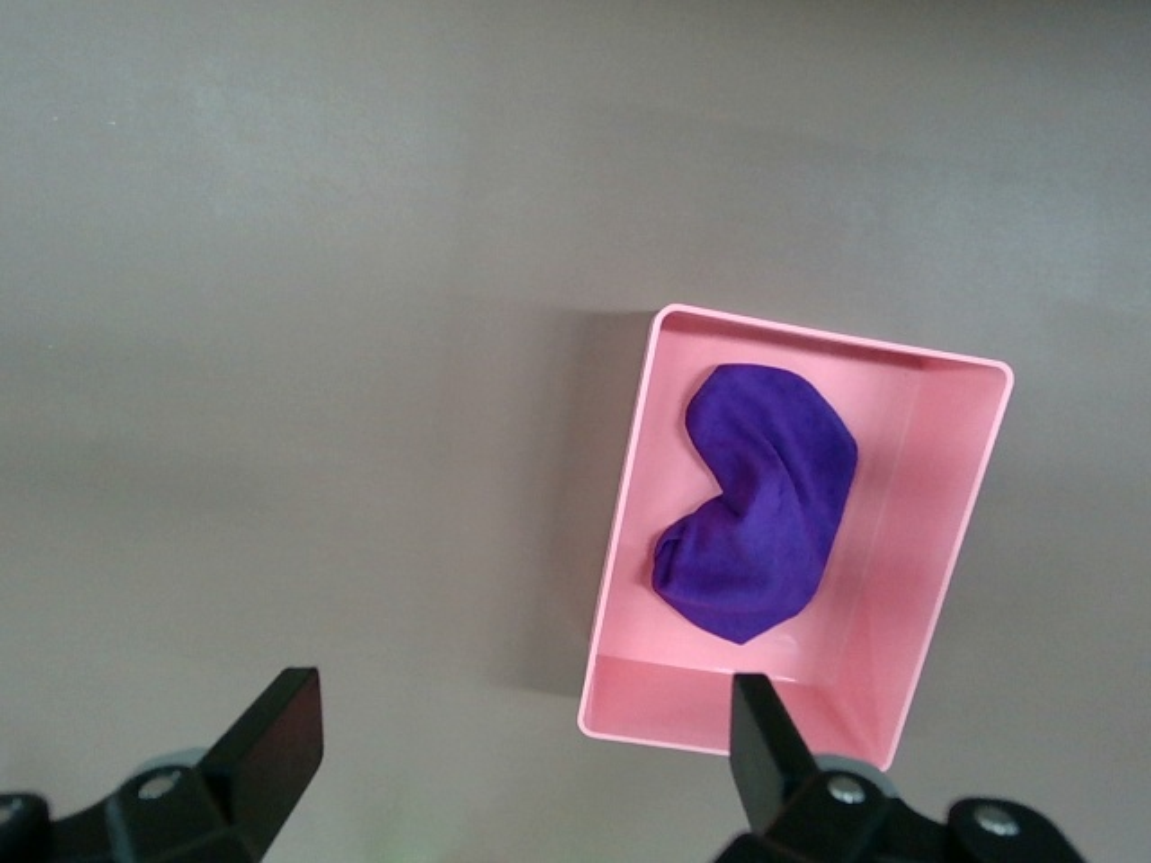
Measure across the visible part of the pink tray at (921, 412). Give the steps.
Actual size: about 25.1 cm
Edges: (615, 516), (948, 576)
Apparent size = sqrt((948 - 615)^2 + (576 - 516)^2) = 338 px
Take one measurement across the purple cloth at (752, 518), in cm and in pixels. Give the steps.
Actual size: about 22.5 cm
Edges: (726, 636), (786, 372)
Apparent size = sqrt((786 - 726)^2 + (636 - 372)^2) = 271 px
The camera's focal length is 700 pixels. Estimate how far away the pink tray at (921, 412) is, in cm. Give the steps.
Depth = focal length * actual size / apparent size = 700 * 25.1 / 338 = 52.0 cm
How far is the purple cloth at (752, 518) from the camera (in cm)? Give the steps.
Depth = focal length * actual size / apparent size = 700 * 22.5 / 271 = 58.1 cm
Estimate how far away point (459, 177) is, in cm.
52.0
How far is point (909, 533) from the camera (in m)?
0.543
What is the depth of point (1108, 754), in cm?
63.5
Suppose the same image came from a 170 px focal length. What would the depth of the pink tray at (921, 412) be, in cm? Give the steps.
Depth = focal length * actual size / apparent size = 170 * 25.1 / 338 = 12.6 cm
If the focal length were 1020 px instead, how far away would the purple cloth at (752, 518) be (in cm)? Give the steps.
Depth = focal length * actual size / apparent size = 1020 * 22.5 / 271 = 84.7 cm
